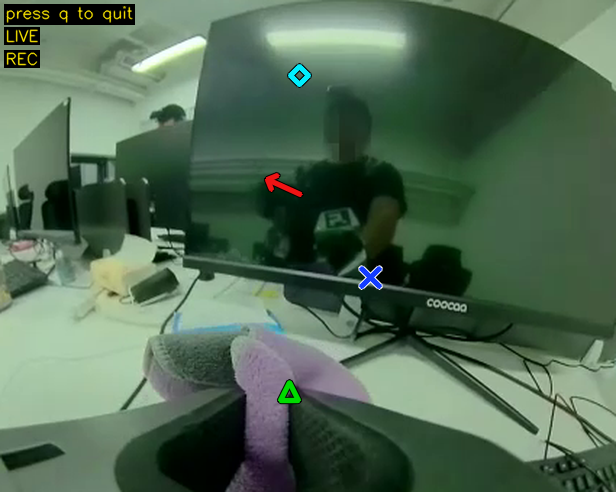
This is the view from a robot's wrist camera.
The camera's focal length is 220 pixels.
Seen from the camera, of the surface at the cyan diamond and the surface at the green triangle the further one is the surface at the cyan diamond.
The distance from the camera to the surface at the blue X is 22.3 centimetres.
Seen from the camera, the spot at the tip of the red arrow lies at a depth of 23.8 centimetres.
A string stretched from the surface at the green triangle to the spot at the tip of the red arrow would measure 20.8 centimetres.
